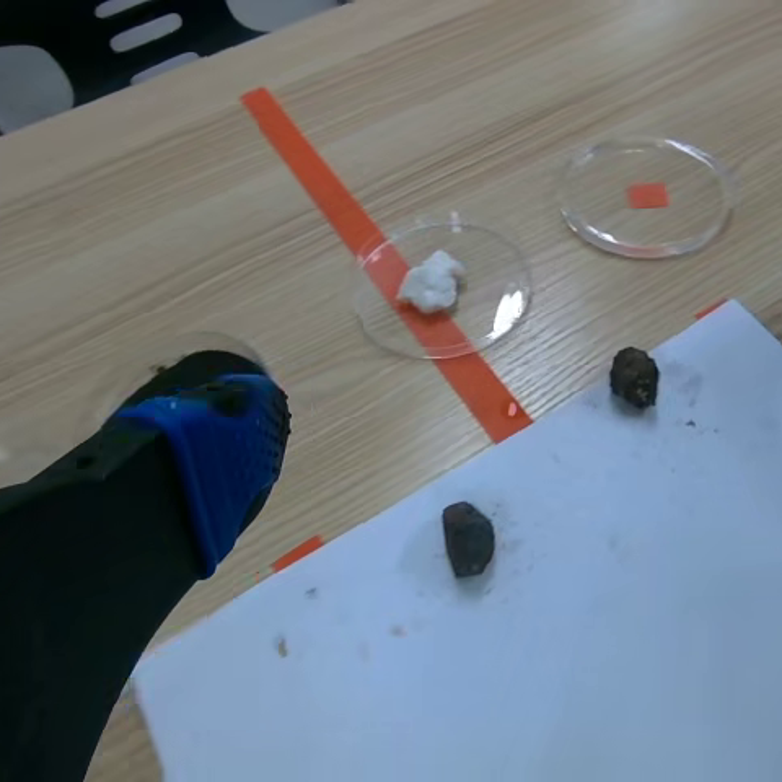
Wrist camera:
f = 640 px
Tallying items from right to left across the image, does the red square get tallied before the dark stone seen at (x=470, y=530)?
A: no
B: yes

B

With y measured upward from the image's bottom edge, is the y of the red square less than the y of the dark stone?
A: no
B: yes

A

First claim: the red square is nearer the camera than the dark stone. Second claim: the dark stone is nearer the camera than the red square. Which is false, the second claim or the first claim?
A: the second claim
B: the first claim

B

If I flick the red square sideways toward whichever left-or-right border of the image is farthest, does it go left or right?
A: right
B: left

B

Is it correct to say that the dark stone sits nearer to the camera than the red square?
A: no
B: yes

B

